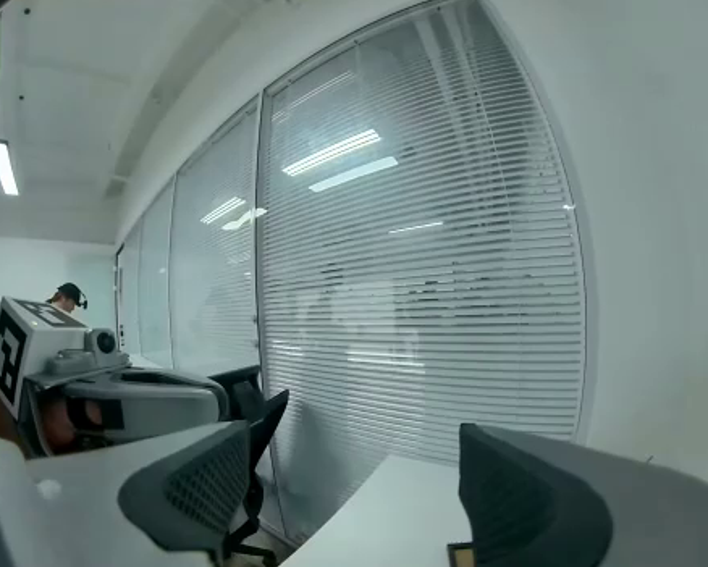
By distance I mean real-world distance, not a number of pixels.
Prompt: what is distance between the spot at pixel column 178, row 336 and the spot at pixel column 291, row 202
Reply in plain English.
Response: In the real scene, the spot at pixel column 178, row 336 and the spot at pixel column 291, row 202 are separated by 1.359 m, point to point.

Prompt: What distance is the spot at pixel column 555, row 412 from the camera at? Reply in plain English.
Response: The photo places the spot at pixel column 555, row 412 at a depth of 0.461 m.

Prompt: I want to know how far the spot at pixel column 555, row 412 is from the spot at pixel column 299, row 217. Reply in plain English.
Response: Between the spot at pixel column 555, row 412 and the spot at pixel column 299, row 217, the distance is 1.045 m.

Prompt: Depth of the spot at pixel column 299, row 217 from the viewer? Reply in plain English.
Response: In this image, the depth of the spot at pixel column 299, row 217 is roughly 0.950 m.

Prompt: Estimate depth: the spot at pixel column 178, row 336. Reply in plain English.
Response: Measured from the camera, the spot at pixel column 178, row 336 is 1.519 m away.

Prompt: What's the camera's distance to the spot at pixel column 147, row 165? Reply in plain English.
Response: Seen from the camera, the spot at pixel column 147, row 165 lies at a depth of 2.303 m.

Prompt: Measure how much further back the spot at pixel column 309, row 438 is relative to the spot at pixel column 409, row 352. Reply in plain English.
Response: The spot at pixel column 309, row 438 sits deeper in the scene than the spot at pixel column 409, row 352, by 0.165 m.

